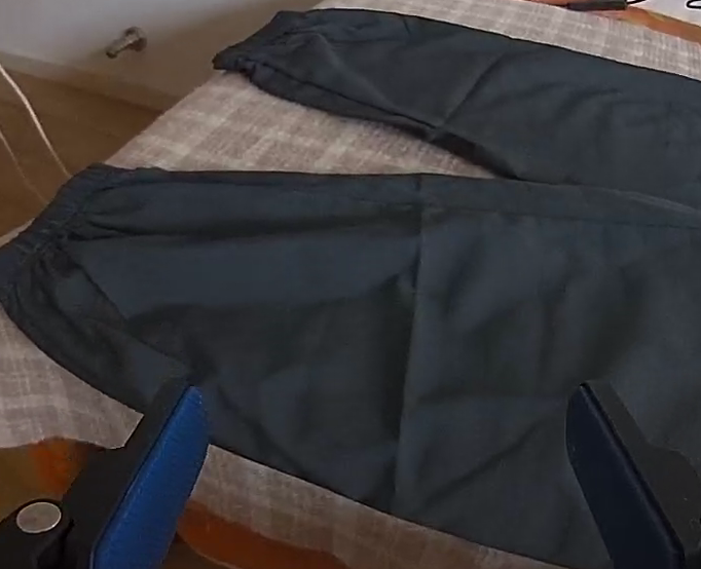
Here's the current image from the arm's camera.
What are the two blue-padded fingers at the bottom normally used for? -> Grasping and holding things
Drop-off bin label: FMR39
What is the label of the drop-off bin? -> FMR39
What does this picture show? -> A pair of dark trousers with gathered cuffs is spread out on a plaid cloth, with two gripper fingers in front.
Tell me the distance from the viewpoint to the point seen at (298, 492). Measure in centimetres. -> approximately 26.4 cm
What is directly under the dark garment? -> A light plaid cloth is under the dark garment.
